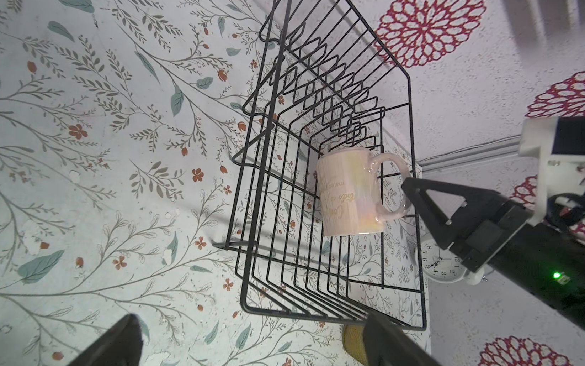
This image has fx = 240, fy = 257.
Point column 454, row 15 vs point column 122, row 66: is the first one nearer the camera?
nope
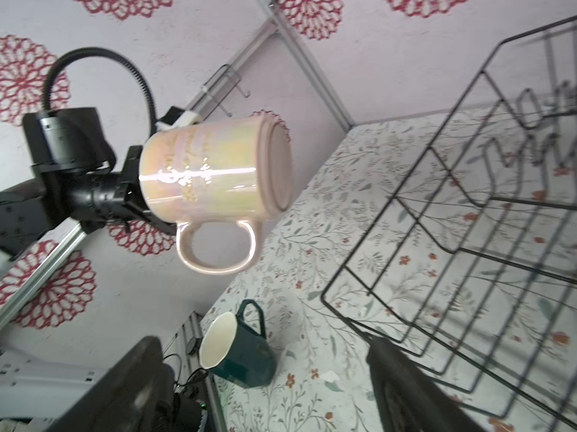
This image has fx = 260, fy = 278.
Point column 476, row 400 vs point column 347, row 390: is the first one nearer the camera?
yep
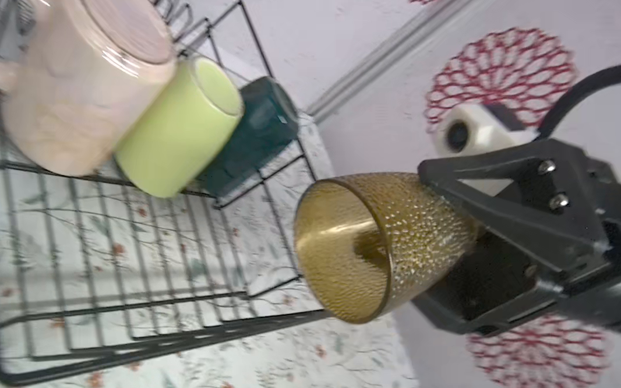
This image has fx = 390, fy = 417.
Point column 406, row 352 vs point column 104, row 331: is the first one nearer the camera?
nope
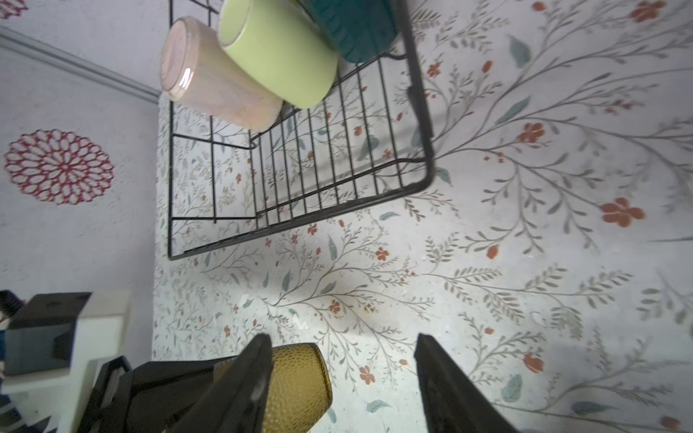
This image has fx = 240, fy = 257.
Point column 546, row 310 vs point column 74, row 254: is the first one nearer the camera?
yep
